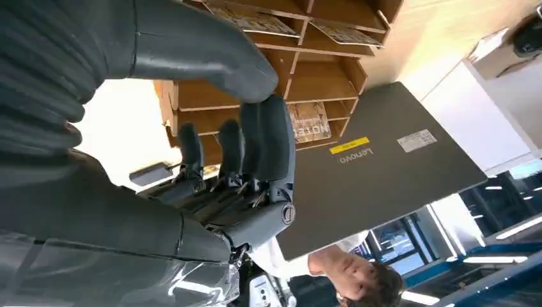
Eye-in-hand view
Q: I want to know how far pixel (158, 172) is from the camera. Use metres. Answer in a sentence.
A: The distance from the camera to pixel (158, 172) is 0.528 metres.
Q: camera to pixel (432, 104) distance pls
Use metres. Answer in a sentence.
A: The estimated depth of pixel (432, 104) from the camera is 0.721 metres.
Q: Out of pixel (428, 86) and pixel (399, 67), which is closer in? Answer in a sentence.
A: In the depth comparison of pixel (428, 86) and pixel (399, 67), the closer one is pixel (399, 67).
